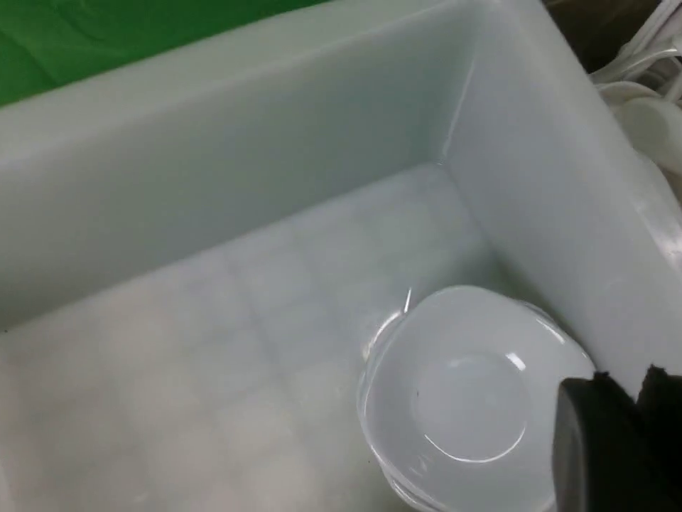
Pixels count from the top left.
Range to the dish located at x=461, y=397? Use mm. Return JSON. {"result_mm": 383}
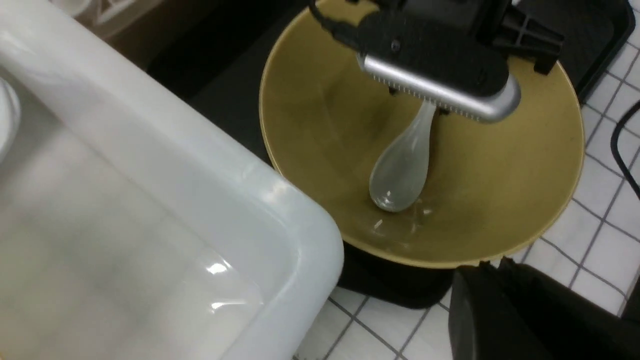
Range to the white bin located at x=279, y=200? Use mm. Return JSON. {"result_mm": 214}
